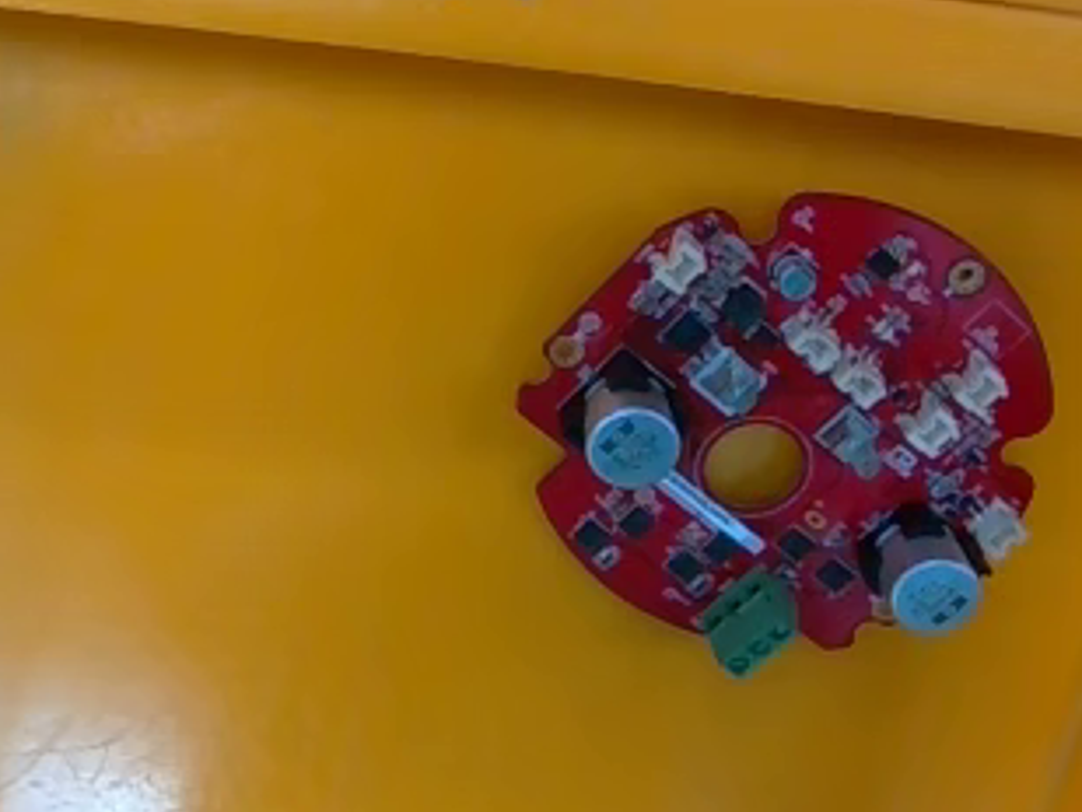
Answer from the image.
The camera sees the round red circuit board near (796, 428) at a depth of 25 centimetres.
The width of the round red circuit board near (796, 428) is 9 centimetres.
